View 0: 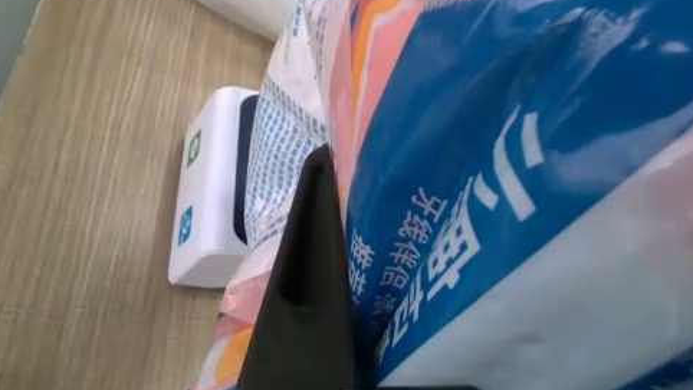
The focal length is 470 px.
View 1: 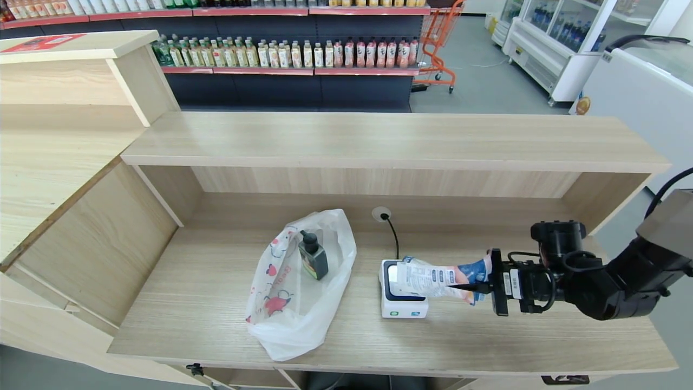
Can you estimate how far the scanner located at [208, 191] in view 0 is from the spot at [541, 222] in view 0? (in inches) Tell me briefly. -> That's roughly 7.0 inches.
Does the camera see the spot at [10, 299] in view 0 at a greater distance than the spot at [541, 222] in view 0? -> Yes.
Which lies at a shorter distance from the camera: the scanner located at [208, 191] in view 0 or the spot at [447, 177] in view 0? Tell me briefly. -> The spot at [447, 177] in view 0 is closer.
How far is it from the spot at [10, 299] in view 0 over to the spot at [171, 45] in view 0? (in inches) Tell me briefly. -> About 6.9 inches apart.
